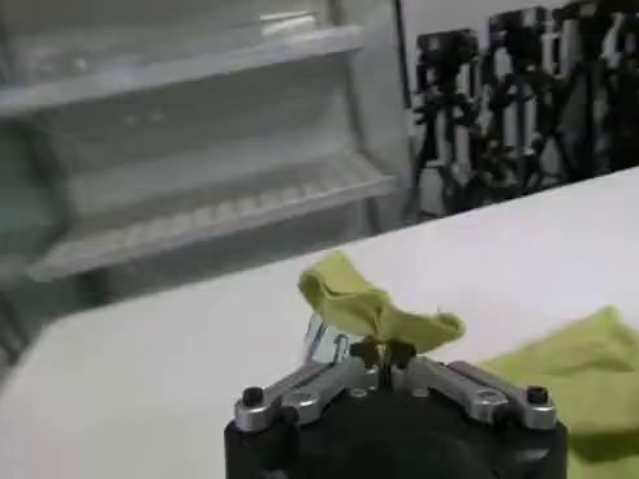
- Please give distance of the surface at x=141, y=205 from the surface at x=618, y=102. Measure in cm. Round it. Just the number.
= 153
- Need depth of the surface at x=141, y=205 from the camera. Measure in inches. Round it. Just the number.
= 52
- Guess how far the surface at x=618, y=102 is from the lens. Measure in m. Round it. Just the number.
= 1.31
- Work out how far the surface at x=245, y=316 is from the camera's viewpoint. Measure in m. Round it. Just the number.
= 0.53
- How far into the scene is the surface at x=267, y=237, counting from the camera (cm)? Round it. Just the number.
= 147
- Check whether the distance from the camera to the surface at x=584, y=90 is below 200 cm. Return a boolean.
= true
